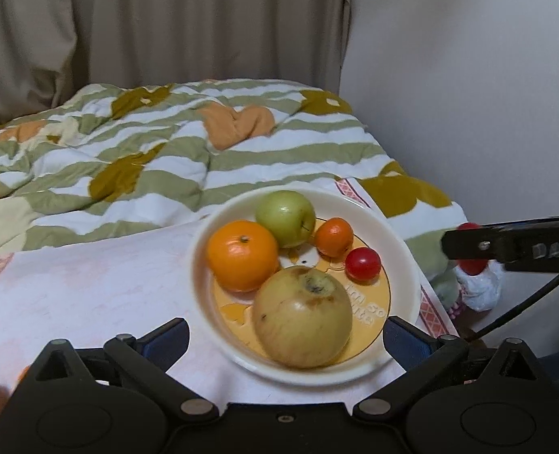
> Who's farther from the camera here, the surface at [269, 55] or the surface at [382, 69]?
surface at [269, 55]
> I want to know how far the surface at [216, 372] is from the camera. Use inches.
8.2
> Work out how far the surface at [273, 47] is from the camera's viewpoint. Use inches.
47.3
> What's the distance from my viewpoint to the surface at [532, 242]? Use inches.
3.5
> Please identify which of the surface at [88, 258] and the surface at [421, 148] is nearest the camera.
surface at [88, 258]
